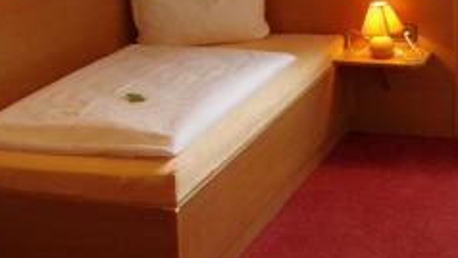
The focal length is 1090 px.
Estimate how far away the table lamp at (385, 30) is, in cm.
428.1
